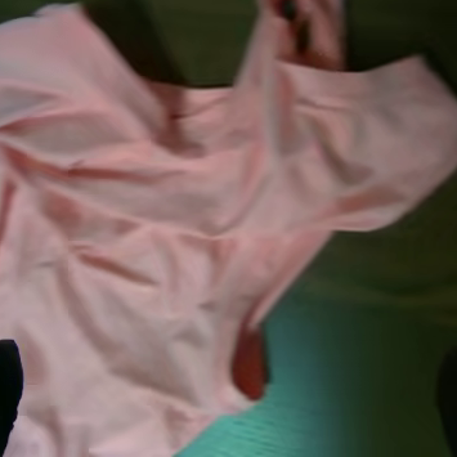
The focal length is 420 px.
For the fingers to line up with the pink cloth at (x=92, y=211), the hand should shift twelve centimetres to the left.
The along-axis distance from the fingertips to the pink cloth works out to twenty-six centimetres.
